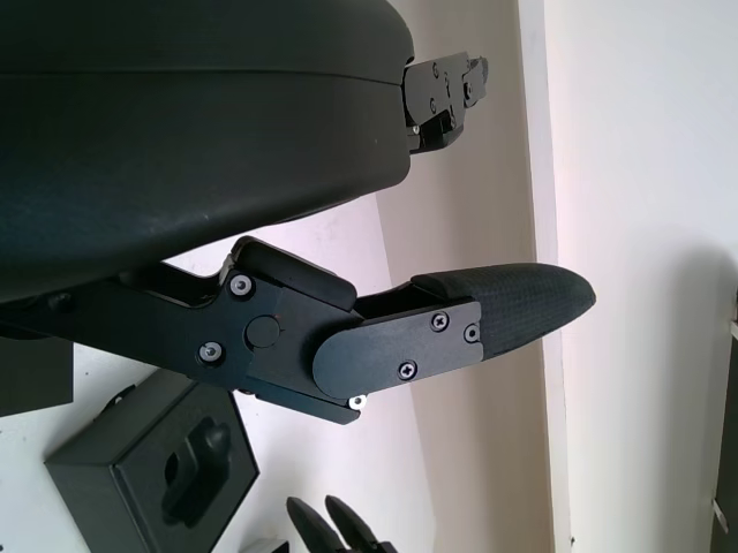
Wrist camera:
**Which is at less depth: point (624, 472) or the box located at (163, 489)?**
Out of point (624, 472) and the box located at (163, 489), closest to the camera is the box located at (163, 489).

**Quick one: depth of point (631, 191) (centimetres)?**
Seen from the camera, point (631, 191) lies at a depth of 47.5 cm.

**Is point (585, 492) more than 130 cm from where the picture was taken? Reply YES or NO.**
NO

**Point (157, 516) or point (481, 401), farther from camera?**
Of point (157, 516) and point (481, 401), the one farther from the camera is point (481, 401).

